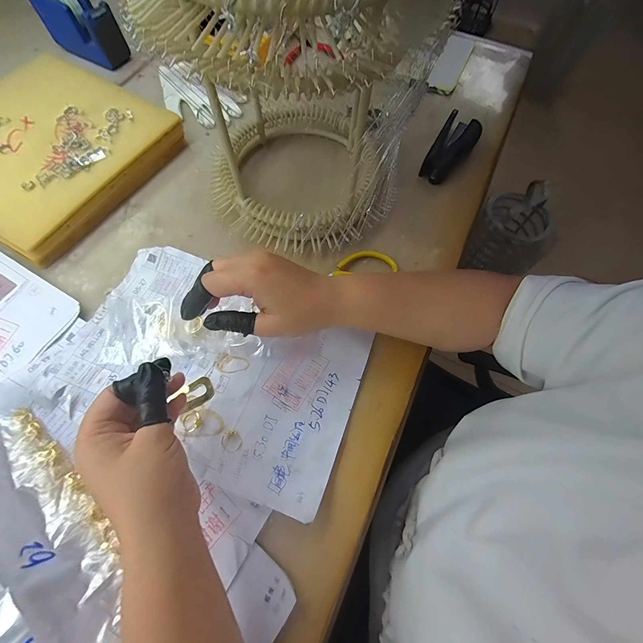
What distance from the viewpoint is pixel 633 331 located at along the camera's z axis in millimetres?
216

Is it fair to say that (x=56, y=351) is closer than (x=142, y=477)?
No

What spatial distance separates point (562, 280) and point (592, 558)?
8.82 inches

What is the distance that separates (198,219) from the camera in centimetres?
39.6

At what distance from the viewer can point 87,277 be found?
36.1cm

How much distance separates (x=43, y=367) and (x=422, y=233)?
45.1 centimetres

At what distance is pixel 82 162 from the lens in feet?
1.223

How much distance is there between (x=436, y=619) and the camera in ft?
0.671

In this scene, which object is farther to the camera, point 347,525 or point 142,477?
point 347,525

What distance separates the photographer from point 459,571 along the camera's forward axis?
21.6 cm

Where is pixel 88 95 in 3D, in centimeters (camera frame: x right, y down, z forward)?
(-31.4, -30.4, 41.4)

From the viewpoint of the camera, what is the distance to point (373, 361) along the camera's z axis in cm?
32.8

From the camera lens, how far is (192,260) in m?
0.366

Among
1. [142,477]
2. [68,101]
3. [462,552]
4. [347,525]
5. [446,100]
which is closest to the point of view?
[142,477]

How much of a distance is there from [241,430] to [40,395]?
0.645 feet

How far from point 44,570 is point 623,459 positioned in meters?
0.396

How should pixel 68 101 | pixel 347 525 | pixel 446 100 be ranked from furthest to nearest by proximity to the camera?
pixel 446 100 → pixel 68 101 → pixel 347 525

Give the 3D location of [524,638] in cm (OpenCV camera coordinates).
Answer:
(11.3, 17.6, 17.1)

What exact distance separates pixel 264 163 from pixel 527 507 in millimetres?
482

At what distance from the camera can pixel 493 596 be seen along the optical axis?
193mm

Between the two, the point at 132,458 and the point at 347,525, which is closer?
the point at 132,458

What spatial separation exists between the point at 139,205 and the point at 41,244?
11.8cm

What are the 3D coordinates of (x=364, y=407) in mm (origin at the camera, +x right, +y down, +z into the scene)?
(43, 88, 313)
